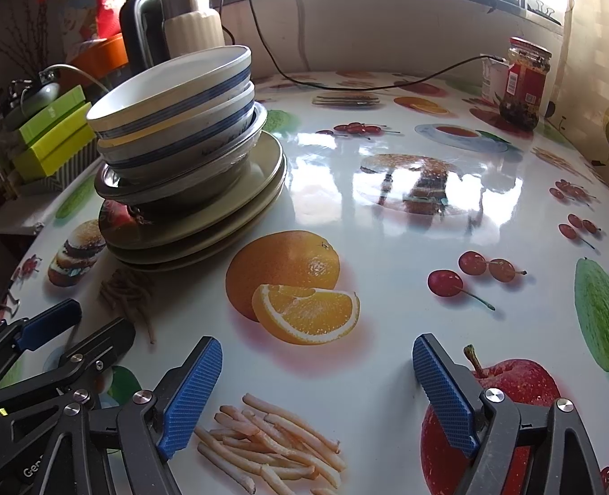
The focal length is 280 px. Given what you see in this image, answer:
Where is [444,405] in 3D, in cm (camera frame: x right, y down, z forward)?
(4.7, 5.2, 7.3)

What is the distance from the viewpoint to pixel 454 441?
59 millimetres

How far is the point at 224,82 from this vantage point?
120 millimetres

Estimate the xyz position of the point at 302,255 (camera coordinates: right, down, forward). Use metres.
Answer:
(-0.001, 0.005, 0.161)

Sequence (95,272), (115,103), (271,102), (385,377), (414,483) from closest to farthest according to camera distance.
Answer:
(414,483) < (385,377) < (115,103) < (95,272) < (271,102)

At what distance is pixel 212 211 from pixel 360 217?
9.3 centimetres

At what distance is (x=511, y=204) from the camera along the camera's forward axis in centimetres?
17.3

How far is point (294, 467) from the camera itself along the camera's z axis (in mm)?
86

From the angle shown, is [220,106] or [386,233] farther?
[386,233]

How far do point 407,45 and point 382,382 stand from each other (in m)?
0.596

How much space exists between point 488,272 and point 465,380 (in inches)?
3.52

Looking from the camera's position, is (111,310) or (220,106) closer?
(220,106)

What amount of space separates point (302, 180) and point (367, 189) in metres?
0.051

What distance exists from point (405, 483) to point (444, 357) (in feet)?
0.186

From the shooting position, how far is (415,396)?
3.95 inches

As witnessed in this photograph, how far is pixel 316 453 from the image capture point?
0.089m

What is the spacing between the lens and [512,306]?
0.391ft

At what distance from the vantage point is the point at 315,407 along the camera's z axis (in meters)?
0.104

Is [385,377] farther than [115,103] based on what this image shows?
No

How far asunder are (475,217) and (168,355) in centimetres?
21.2

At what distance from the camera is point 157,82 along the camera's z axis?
0.167 meters

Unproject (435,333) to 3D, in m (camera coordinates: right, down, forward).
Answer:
(0.063, 0.041, 0.118)

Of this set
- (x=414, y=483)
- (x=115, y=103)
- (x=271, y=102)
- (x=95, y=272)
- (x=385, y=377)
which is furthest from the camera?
(x=271, y=102)
